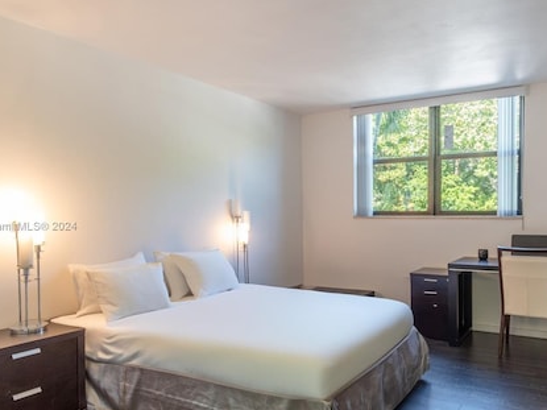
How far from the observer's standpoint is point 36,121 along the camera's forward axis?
3.25 meters

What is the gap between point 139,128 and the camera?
3898 millimetres

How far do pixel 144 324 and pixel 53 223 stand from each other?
3.34ft

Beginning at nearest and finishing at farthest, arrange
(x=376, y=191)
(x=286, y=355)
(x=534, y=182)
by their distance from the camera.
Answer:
1. (x=286, y=355)
2. (x=534, y=182)
3. (x=376, y=191)

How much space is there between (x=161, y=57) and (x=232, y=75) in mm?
682

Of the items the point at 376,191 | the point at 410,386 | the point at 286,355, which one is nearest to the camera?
the point at 286,355

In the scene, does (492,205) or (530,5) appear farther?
(492,205)

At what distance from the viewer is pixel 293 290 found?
12.6 ft

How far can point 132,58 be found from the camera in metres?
3.82

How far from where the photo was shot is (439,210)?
4.89 meters

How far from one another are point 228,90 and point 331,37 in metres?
1.75

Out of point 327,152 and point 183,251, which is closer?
point 183,251

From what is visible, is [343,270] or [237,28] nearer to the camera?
[237,28]

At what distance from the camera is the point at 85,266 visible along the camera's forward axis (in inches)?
130

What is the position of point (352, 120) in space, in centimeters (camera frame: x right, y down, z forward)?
(99, -104, 540)

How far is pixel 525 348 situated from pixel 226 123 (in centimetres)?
370

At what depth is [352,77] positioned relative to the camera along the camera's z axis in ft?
13.4

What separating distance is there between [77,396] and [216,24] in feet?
8.39

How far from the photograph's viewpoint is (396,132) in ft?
17.1

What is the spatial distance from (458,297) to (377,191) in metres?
1.78

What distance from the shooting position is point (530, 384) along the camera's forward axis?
3.00 metres

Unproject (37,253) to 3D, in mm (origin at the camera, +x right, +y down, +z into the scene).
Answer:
(-1513, 324, 3067)

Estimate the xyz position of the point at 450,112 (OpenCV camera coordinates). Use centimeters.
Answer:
(200, -104, 480)
